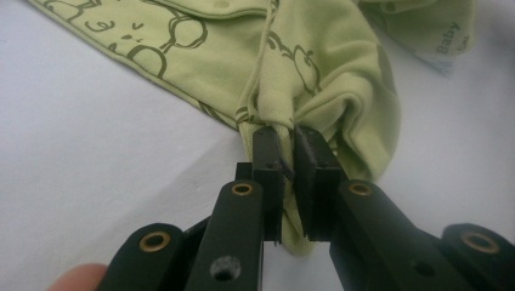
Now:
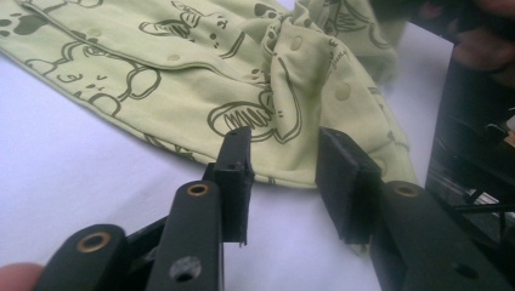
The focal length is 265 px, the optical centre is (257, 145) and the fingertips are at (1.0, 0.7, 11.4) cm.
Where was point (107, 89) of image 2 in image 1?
[147, 40]
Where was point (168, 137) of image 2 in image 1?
[227, 110]
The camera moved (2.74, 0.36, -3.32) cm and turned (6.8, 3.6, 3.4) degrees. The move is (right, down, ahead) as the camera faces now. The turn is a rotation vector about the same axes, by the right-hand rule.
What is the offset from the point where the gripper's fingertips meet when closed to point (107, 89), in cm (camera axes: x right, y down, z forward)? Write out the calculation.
In image 1: (147, 40)
Lens distortion: small
Corrected for the turn = (147, 40) rotated by (-6.8, -3.6, -3.4) degrees = (126, 79)
Shift in x = 126 − 107 = 19 px
Pixels from centre = 126 − 257 = -131 px
Depth = (focal length × move right − pixels from centre × move ahead) ÷ shift = (265 × 2.74 − (-131) × (-3.32)) ÷ 19 = (726.1 − 434.92) ÷ 19 = 291.18 ÷ 19 = 15.3 cm
Right of the camera ≈ -8.8 cm
Down from the camera ≈ -3.3 cm
From the fingertips = (right, down, depth) − fingertips = (-8.8, -3.3, 15.3) − (1.0, 0.7, 11.4) = (-9.8, -4.0, 3.9) cm
Is that point where the fingertips would close? no
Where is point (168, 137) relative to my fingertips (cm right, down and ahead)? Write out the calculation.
In image 1: (227, 110)
Lens distortion: small
Corrected for the turn = (227, 110) rotated by (-6.8, -3.6, -3.4) degrees = (209, 144)
Shift in x = 209 − 168 = 41 px
Pixels from centre = 209 − 257 = -48 px
Depth = (focal length × move right − pixels from centre × move ahead) ÷ shift = (265 × 2.74 − (-48) × (-3.32)) ÷ 41 = (726.1 − 159.36) ÷ 41 = 566.74 ÷ 41 = 13.8 cm
Right of the camera = (x − centre x) × depth ÷ focal length = (168 − 257) × 13.8 ÷ 265 = -4.6 cm
Down from the camera = (y − centre y) × depth ÷ focal length = (137 − 145) × 13.8 ÷ 265 = -0.4 cm
From the fingertips = (right, down, depth) − fingertips = (-4.6, -0.4, 13.8) − (1.0, 0.7, 11.4) = (-5.6, -1.1, 2.4) cm
Is that point where the fingertips would close? no
